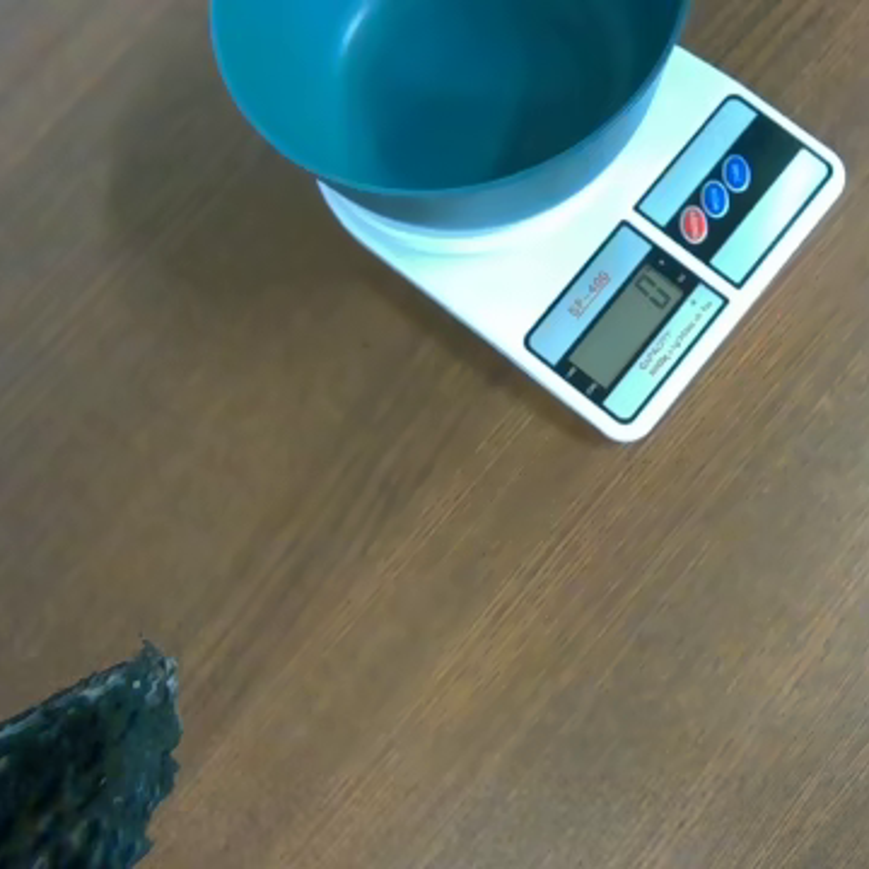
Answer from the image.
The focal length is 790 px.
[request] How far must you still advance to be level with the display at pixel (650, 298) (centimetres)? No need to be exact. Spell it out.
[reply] Twenty-four centimetres
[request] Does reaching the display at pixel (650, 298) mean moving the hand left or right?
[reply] Right
